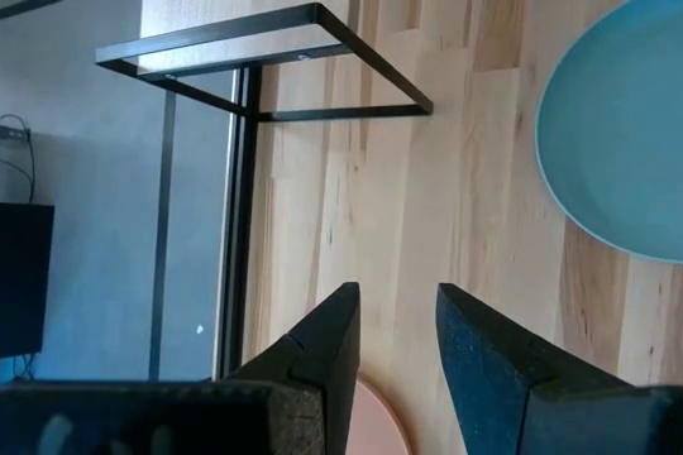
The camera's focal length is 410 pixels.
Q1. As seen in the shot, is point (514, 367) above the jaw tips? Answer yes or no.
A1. no

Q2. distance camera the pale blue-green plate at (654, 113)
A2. 0.286 meters

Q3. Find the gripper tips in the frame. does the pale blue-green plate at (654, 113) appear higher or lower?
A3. higher

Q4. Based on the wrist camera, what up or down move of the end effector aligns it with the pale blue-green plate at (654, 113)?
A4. 0.036 meters up

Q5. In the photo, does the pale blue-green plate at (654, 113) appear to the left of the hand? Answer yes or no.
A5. no

